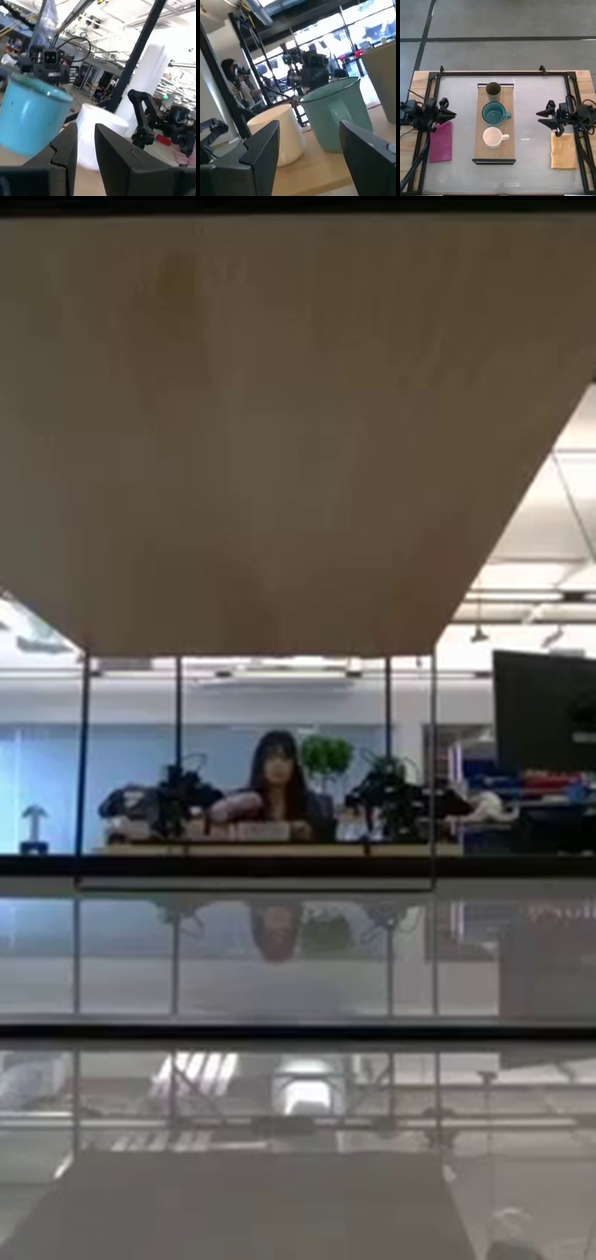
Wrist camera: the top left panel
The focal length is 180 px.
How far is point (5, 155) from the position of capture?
22.6 centimetres

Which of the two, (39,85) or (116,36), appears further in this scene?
(116,36)

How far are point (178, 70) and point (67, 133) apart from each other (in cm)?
514.7

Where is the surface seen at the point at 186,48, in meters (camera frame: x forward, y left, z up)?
(4.481, -2.023, 1.154)

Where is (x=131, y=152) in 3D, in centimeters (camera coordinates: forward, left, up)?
(7.1, -1.3, -2.1)

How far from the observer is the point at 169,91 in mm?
4817

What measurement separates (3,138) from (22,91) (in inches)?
3.12

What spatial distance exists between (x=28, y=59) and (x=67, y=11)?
173.97 inches

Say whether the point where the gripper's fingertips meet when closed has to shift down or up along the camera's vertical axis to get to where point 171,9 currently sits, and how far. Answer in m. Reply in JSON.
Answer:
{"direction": "up", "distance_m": 1.792}

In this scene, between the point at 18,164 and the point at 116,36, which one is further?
the point at 116,36

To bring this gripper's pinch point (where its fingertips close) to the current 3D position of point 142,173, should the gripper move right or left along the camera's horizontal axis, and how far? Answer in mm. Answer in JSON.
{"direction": "right", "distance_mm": 20}

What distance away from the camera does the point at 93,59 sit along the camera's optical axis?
469.3cm

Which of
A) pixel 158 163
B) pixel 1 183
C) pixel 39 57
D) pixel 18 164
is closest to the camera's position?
pixel 1 183

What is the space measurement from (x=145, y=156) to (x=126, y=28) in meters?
5.129

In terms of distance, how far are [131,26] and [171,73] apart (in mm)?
1566

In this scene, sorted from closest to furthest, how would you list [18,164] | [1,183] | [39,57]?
[1,183] → [18,164] → [39,57]

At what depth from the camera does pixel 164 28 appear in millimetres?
4297

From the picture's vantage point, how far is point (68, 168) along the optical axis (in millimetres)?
60

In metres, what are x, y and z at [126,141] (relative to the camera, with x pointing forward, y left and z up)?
(0.082, -0.012, -0.019)

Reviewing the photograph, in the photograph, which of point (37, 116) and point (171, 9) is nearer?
point (37, 116)

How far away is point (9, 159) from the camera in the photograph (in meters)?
0.223

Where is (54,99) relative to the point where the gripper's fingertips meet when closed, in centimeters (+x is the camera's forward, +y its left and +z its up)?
(12.4, 5.2, 1.8)

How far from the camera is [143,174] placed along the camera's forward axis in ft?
0.172

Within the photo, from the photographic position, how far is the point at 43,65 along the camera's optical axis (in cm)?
49.3

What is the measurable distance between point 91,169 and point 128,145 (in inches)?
10.01

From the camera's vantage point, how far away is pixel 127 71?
891 millimetres

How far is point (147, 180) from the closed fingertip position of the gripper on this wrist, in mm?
63
